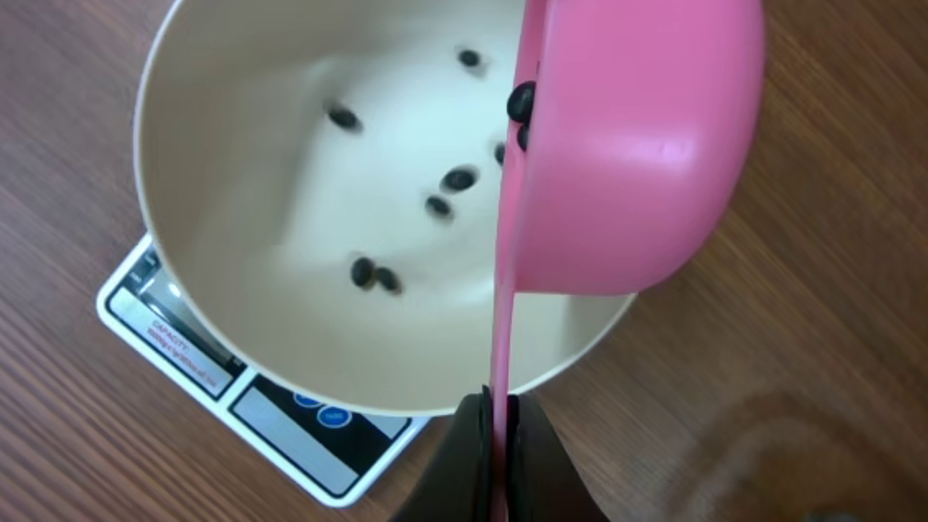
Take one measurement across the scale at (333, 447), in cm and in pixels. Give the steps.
True size ≈ 15.3 cm
Edge pixels: (106, 283), (386, 468)
Apparent size = sqrt((386 - 106)^2 + (468 - 283)^2) = 336 px
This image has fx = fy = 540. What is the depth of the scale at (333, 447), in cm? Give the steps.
Depth = focal length * true size / apparent size = 540 * 15.3 / 336 = 24.6 cm
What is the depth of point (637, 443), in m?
0.277
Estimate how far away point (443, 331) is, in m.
0.212
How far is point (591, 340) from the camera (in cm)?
17.1
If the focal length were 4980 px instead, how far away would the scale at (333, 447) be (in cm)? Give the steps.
Depth = focal length * true size / apparent size = 4980 * 15.3 / 336 = 226.8 cm
